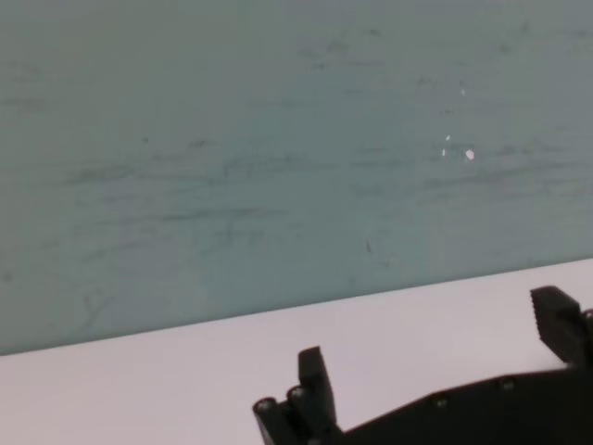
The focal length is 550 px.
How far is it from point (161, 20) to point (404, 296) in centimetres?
32.1

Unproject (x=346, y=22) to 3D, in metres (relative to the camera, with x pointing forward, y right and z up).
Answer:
(0.479, 0.037, 0.180)

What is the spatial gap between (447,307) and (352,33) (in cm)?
25.2

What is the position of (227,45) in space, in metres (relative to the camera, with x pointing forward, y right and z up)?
(0.464, -0.063, 0.155)

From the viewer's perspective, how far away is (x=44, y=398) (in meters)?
0.409

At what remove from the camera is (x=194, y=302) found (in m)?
0.513

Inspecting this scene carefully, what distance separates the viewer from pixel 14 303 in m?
0.482

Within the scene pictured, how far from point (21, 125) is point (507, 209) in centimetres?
44.3

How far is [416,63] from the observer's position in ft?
1.640

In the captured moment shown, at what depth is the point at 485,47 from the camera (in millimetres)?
509

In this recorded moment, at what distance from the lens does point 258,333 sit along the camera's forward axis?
480 mm

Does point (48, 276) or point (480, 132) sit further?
point (480, 132)

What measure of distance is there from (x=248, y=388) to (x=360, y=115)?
0.845ft

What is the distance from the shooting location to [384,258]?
0.539 metres

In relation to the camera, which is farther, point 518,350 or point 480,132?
point 480,132

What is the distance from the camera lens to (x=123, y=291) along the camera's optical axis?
1.633ft

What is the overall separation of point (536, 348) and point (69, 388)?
34.5cm

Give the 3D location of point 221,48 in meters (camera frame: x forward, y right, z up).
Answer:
(0.464, -0.067, 0.153)

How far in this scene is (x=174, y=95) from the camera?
0.465 meters

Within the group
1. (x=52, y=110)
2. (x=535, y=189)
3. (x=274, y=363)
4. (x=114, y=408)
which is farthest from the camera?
(x=535, y=189)

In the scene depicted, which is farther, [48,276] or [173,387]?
[48,276]

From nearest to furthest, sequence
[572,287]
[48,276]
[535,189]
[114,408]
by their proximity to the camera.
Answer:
[114,408], [48,276], [572,287], [535,189]

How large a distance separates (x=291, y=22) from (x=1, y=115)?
0.801 feet
